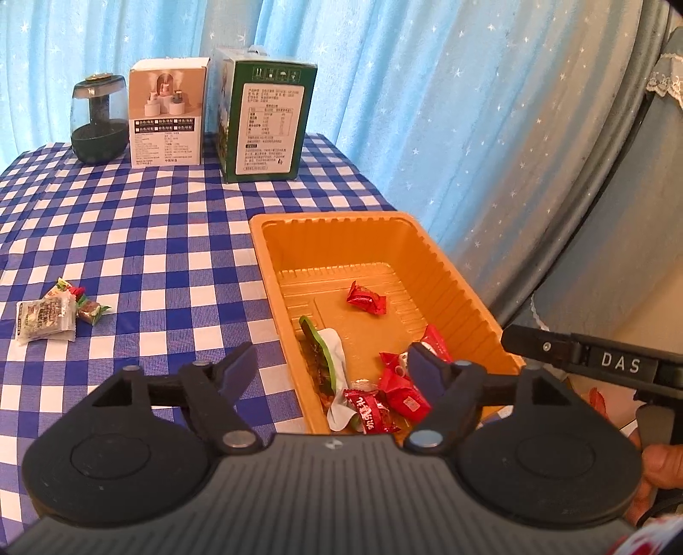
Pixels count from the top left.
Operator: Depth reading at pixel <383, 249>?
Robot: 42.3 cm
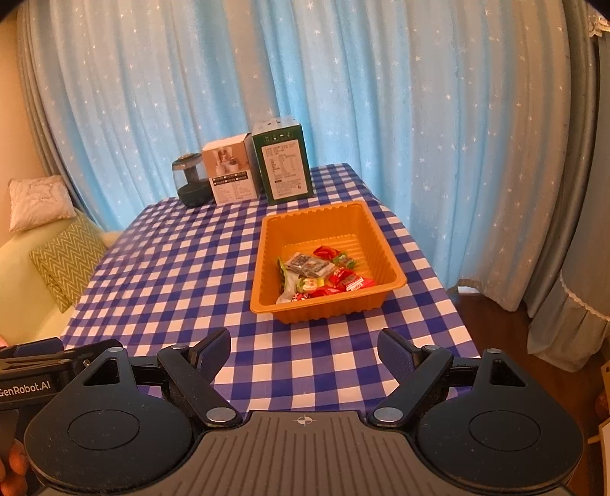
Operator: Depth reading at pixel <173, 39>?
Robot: 77.2 cm
